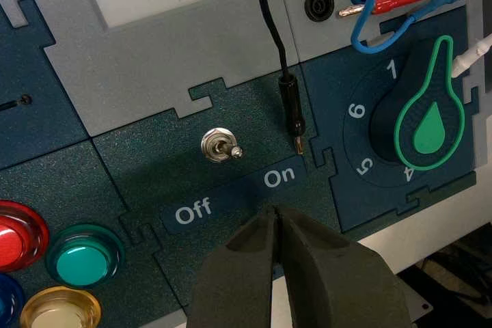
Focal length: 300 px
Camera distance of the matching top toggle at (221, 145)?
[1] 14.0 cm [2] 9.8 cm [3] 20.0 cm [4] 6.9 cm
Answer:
1
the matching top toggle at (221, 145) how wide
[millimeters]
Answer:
17 mm
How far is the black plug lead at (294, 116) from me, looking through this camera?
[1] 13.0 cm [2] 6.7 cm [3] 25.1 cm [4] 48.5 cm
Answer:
1
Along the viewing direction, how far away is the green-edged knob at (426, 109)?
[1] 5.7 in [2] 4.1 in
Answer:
1
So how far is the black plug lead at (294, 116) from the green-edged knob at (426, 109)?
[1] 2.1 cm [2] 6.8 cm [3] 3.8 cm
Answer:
2
